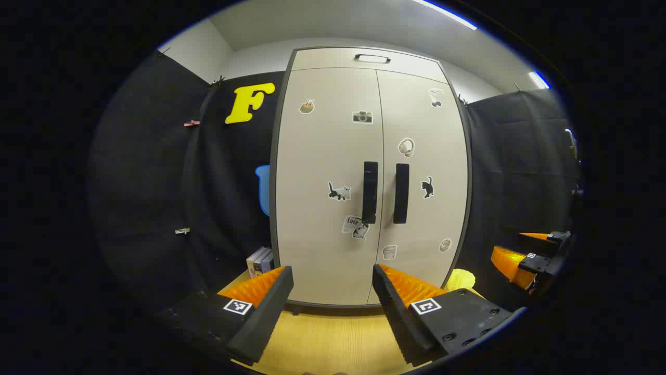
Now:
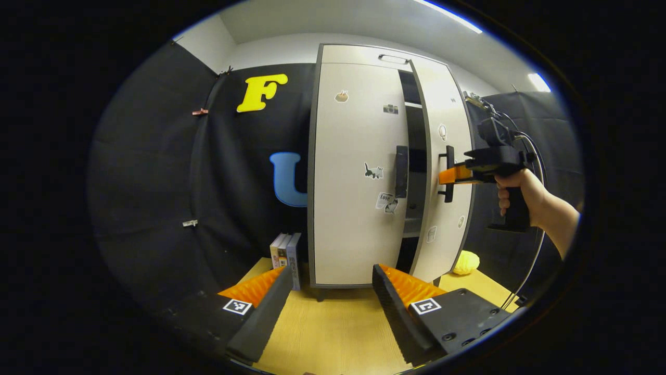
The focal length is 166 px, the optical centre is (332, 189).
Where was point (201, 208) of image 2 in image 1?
[192, 217]
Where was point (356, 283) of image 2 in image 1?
[325, 303]
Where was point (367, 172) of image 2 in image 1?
[331, 190]
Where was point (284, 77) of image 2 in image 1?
[271, 86]
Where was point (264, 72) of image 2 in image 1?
[253, 81]
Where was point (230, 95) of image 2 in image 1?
[220, 106]
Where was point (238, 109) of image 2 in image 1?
[226, 121]
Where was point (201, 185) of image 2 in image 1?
[192, 195]
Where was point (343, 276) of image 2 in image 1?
[312, 295]
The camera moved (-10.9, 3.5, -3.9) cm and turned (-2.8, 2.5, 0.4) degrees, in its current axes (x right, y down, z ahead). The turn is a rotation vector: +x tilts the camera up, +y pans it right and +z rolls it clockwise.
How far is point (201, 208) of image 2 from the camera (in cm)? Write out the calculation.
In image 1: (192, 217)
Lens distortion: too large to triangulate
Depth by eye ≈ 71.1 cm
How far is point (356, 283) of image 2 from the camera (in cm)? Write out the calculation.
In image 1: (325, 303)
Lens distortion: too large to triangulate
Depth by eye ≈ 46.7 cm
